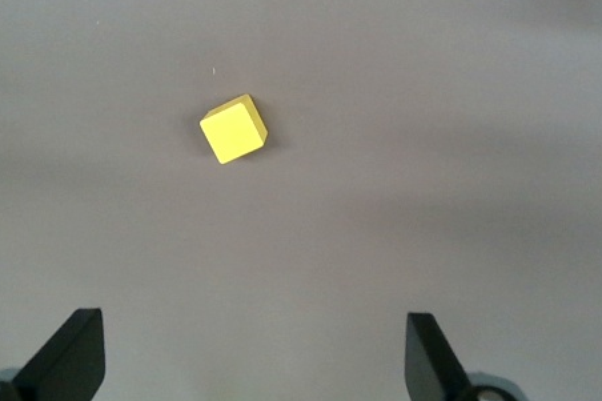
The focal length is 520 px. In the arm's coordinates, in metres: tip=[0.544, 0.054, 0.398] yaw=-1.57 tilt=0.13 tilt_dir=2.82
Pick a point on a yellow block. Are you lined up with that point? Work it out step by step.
Yellow block: pixel (235, 129)
Going straight down, the gripper lands at: (295, 103)
Offset right in the picture ≈ -0.058 m
Offset up in the picture ≈ -0.017 m
Picture right, in the arm's axes = (cos(yaw), sin(yaw)) = (cos(-1.57), sin(-1.57)) = (0.001, -1.000)
Picture up, in the arm's axes = (-sin(yaw), cos(yaw)) = (1.000, 0.001)
Move = offset right * picture right + offset up * picture up = -0.058 * (0.001, -1.000) + (-0.017) * (1.000, 0.001) = (-0.017, 0.058) m
Goal = tip + move = (0.544, 0.054) + (-0.017, 0.058) = (0.527, 0.112) m
Length of the move = sqrt((-0.017)^2 + 0.058^2) = 0.060 m
Lined up (within 0.02 m)? 0.060 >= 0.02, so no
